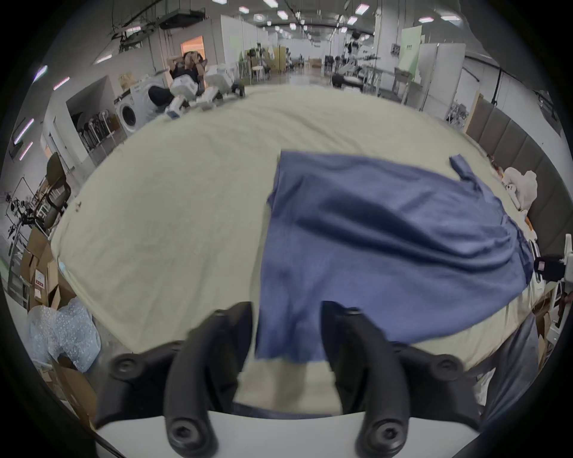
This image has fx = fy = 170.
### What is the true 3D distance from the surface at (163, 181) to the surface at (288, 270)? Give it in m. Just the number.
0.275

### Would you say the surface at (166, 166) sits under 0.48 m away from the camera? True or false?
true

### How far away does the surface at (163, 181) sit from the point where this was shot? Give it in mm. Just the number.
247

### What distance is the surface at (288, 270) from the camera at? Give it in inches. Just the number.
6.2

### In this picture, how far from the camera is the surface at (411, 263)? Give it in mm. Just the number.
159

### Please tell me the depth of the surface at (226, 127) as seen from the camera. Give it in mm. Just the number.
358

